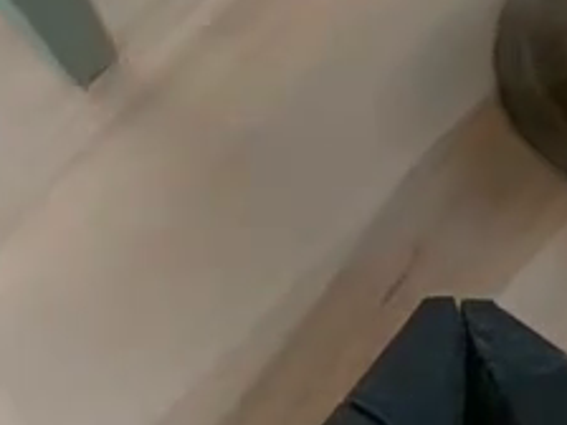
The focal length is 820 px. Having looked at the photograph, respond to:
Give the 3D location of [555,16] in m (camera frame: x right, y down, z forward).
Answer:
(0.060, -0.043, 0.175)

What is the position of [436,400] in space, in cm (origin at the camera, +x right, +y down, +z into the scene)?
(1.4, 1.7, 7.4)

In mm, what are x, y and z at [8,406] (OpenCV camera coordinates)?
(-72, 51, 227)

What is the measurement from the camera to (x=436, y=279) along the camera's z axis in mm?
226

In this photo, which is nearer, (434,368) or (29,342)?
(434,368)

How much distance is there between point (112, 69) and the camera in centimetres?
23.1

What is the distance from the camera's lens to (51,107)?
0.757 ft

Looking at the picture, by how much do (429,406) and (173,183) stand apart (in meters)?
0.16

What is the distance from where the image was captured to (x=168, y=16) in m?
0.23

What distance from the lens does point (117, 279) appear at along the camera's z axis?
0.749 feet

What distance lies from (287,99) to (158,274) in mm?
59

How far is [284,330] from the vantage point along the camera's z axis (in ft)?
0.74

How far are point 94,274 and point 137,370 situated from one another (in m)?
0.03

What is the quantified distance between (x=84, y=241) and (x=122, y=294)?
0.058ft

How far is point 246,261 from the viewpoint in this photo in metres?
0.23

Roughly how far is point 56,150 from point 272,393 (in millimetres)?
88

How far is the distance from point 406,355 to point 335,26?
16.1 cm

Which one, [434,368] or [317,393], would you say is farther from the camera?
[317,393]

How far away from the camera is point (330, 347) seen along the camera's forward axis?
226 millimetres

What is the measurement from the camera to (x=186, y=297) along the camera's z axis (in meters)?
0.23

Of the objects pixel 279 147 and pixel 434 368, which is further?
pixel 279 147
